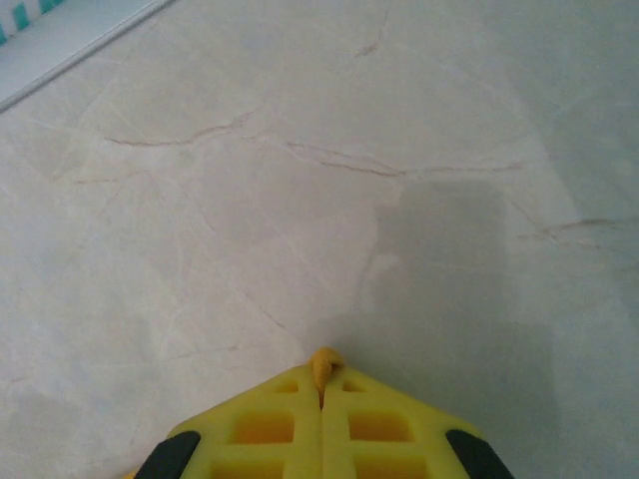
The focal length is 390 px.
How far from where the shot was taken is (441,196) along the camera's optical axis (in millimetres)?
88

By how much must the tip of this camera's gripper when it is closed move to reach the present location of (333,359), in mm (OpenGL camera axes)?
(3, 7, 1)

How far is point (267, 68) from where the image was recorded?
0.099 meters

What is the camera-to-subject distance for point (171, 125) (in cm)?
10.7

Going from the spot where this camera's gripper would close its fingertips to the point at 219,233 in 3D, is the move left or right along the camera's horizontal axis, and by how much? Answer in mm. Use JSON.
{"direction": "left", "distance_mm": 27}

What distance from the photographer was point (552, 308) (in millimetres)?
83

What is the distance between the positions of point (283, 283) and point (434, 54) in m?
0.065

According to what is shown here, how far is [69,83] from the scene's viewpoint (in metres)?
0.116

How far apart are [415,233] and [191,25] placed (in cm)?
8.1

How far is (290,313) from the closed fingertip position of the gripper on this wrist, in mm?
19

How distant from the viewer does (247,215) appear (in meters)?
0.102

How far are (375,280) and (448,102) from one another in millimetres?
44

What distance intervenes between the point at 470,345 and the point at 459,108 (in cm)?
5.3

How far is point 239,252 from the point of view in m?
0.102

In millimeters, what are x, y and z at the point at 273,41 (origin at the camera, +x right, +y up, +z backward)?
(-11, 50, -98)

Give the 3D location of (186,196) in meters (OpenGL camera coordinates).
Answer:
(-0.035, 0.012, -0.106)

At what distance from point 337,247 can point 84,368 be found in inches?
3.42

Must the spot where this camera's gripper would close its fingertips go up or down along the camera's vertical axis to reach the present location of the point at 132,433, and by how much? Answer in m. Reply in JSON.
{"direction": "down", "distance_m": 0.021}

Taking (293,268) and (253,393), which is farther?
(293,268)

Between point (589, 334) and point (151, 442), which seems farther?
point (151, 442)

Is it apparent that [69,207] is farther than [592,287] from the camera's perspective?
Yes

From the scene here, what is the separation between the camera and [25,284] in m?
0.123

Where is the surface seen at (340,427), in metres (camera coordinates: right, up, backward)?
(0.004, -0.031, -0.064)

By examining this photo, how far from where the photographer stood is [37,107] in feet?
0.394

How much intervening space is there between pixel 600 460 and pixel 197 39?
0.450ft
